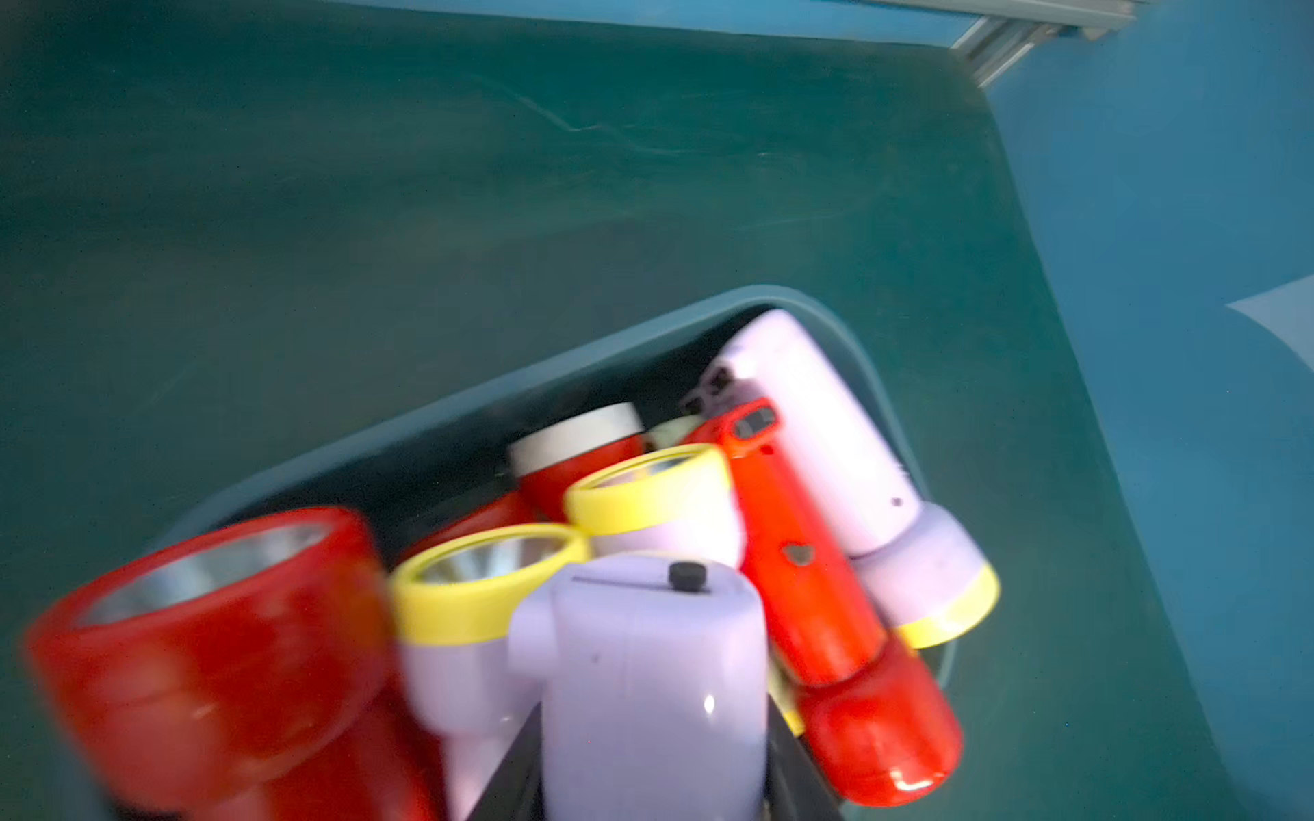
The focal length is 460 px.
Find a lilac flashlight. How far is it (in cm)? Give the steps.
Location: (646, 662)
Endpoints: (542, 687), (766, 687)
Size in pixels = 766 - 542 = 224 px
Physical size ≈ 3.4 cm
Distance from the camera = focal length * physical size / size in pixels = 460 * 3.4 / 224 = 7.0 cm
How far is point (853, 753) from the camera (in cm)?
13.3
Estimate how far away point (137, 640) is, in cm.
7.5
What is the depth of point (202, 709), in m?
0.077
